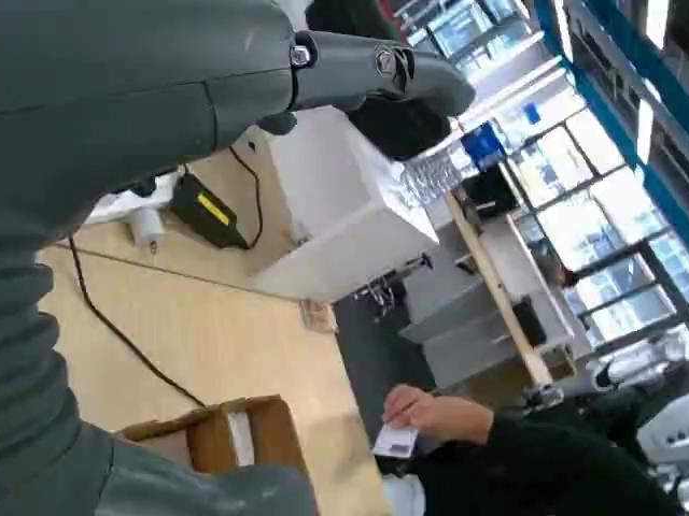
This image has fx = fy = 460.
Operator: Estimate the true distance between the surface at (420, 135) and the surface at (335, 146). Answer in centimetres. Digits only.
Robot: 26.8
Operator: Which is closer to where the photo was taken from, the surface at (425, 120) or the surface at (335, 146)?
Robot: surface at (425, 120)
Operator: How far away from the viewer does the surface at (420, 135) sit? Answer in centimetres. Digits only.
Robot: 73.3
Operator: The surface at (425, 120) and the surface at (407, 134): distance? Answer in centimetres. Digits only.
Robot: 3.6
Operator: Is the gap between the camera and the surface at (407, 134) smaller than 47 cm? (Y/N)
Robot: N.
